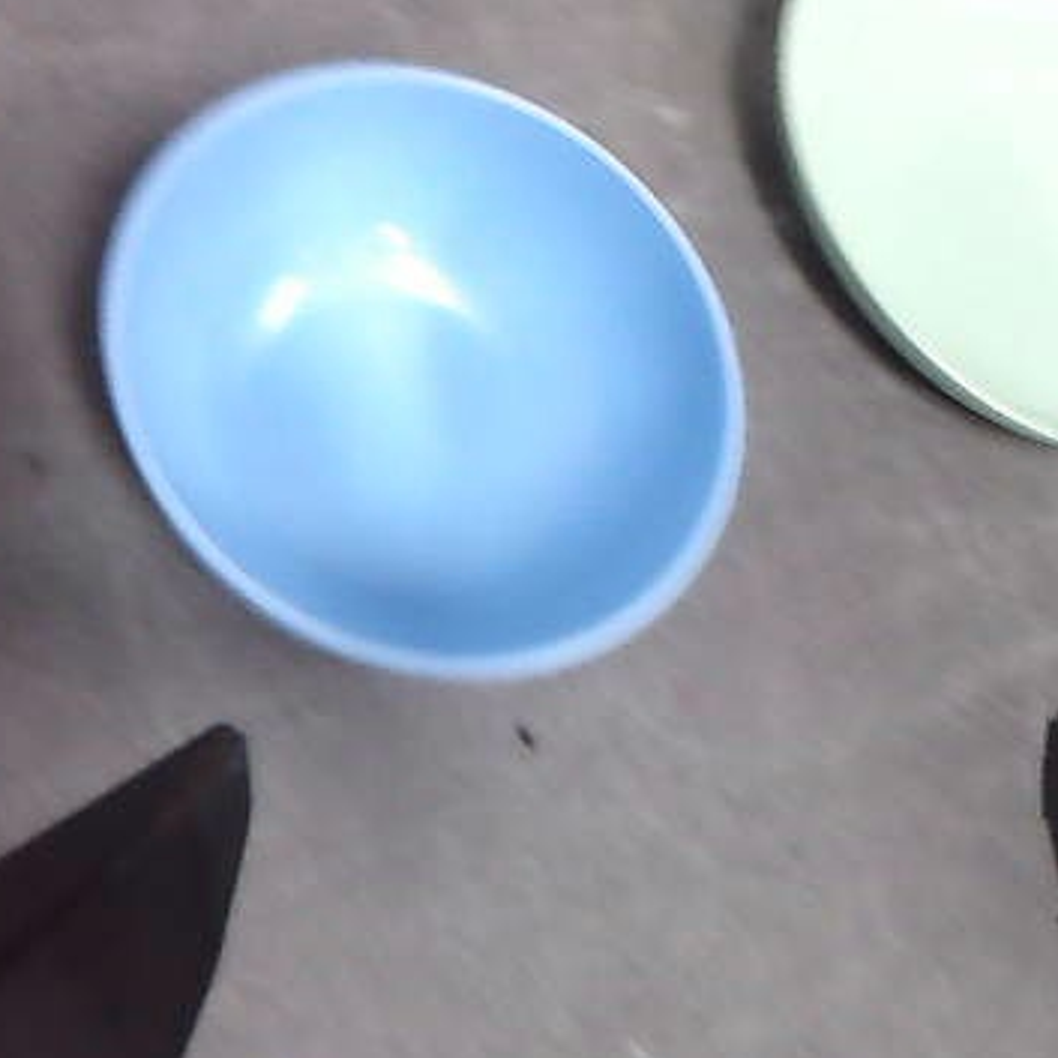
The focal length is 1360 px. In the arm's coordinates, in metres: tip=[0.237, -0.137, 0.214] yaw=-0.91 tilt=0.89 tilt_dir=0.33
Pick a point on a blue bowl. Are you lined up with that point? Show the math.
Blue bowl: pixel (421, 352)
Going straight down, the gripper lands at: (304, 970)
Gap right in the image ~ 0.010 m
Gap up in the image ~ 0.142 m
Image right, in the arm's axes = (cos(yaw), sin(yaw)) = (cos(-0.91), sin(-0.91)) = (0.614, -0.790)
Image up, in the arm's axes = (-sin(yaw), cos(yaw)) = (0.790, 0.614)
Move = gap right * image right + gap up * image up = 0.010 * (0.614, -0.790) + 0.142 * (0.790, 0.614) = (0.118, 0.079) m
Goal = tip + move = (0.237, -0.137) + (0.118, 0.079) = (0.355, -0.058) m
Distance to move = sqrt(0.118**2 + 0.079**2) = 0.142 m
Lined up (within 0.02 m)? 0.142 >= 0.02, so no
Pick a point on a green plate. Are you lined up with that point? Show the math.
Green plate: pixel (1038, 175)
Going straight down, the gripper lands at: (304, 970)
Gap right in the image ~ 0.216 m
Gap up in the image ~ 0.258 m
Image right, in the arm's axes = (cos(yaw), sin(yaw)) = (cos(-0.91), sin(-0.91)) = (0.614, -0.790)
Image up, in the arm's axes = (-sin(yaw), cos(yaw)) = (0.790, 0.614)
Move = gap right * image right + gap up * image up = 0.216 * (0.614, -0.790) + 0.258 * (0.790, 0.614) = (0.336, -0.012) m
Goal = tip + move = (0.237, -0.137) + (0.336, -0.012) = (0.573, -0.149) m
Distance to move = sqrt(0.336**2 + (-0.012)**2) = 0.336 m
Lined up (within 0.02 m)? 0.336 >= 0.02, so no
